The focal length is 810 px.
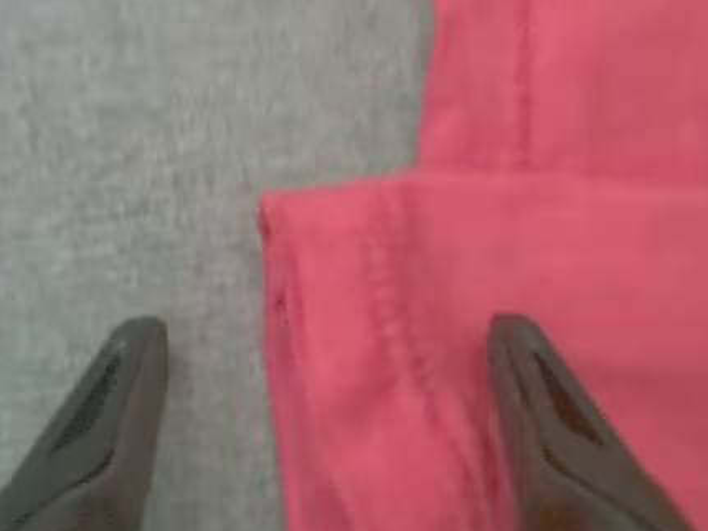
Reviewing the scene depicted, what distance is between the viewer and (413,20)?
12.9cm

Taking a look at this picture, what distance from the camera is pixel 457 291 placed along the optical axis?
0.347 feet

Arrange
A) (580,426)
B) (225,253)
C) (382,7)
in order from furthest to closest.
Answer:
(382,7)
(225,253)
(580,426)

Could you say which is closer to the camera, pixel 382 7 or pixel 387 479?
pixel 387 479

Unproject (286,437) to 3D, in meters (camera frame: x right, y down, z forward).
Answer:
(-0.008, 0.021, 0.098)

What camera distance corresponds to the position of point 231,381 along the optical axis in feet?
0.34

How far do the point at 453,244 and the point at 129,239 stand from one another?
4.3 cm

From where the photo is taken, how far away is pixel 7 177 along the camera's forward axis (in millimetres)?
108

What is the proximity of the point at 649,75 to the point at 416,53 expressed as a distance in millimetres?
36

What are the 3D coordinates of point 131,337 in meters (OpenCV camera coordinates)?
(-0.027, 0.009, 0.096)

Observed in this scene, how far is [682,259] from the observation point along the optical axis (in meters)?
0.11

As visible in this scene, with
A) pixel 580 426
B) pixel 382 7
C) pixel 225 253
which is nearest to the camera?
pixel 580 426

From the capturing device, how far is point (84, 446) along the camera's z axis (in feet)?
0.27

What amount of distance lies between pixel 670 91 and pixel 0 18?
102mm

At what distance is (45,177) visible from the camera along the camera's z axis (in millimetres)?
109

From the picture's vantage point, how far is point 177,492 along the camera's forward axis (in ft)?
0.32

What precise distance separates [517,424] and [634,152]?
0.172ft

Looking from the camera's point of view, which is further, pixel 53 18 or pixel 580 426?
pixel 53 18

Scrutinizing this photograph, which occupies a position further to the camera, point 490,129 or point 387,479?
point 490,129

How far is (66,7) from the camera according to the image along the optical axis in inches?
4.76

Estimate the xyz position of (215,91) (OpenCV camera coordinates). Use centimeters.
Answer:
(-2.0, -2.5, 11.8)
